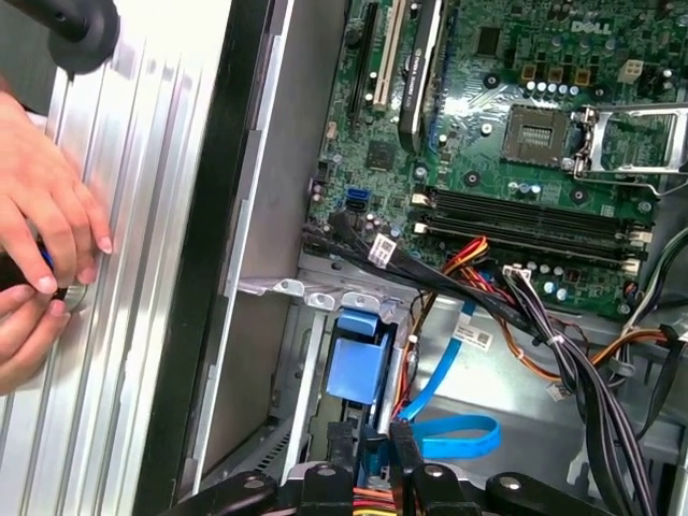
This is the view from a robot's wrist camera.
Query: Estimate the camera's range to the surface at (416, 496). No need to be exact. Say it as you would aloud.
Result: four inches
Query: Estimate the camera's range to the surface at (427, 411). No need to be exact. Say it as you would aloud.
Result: thirteen inches
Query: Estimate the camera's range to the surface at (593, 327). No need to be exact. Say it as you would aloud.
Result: twelve inches
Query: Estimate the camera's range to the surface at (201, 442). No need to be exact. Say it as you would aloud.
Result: eight inches
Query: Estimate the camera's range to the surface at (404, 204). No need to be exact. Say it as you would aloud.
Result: thirteen inches
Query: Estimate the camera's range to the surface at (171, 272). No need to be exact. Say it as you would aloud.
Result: fifteen inches
